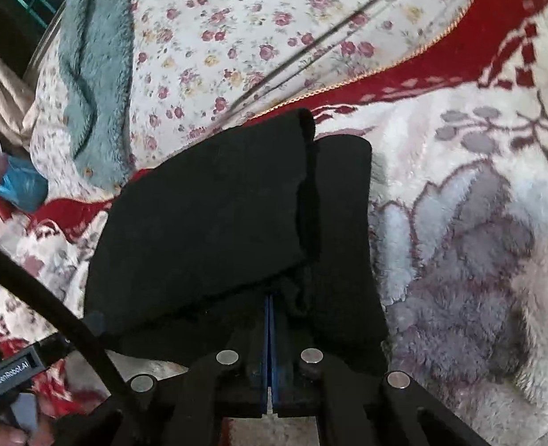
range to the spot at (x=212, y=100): 0.425 m
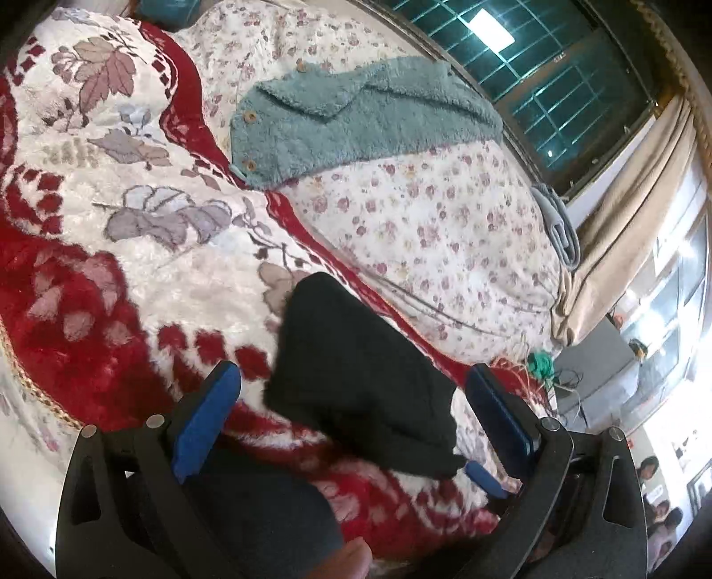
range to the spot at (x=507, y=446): 0.069 m
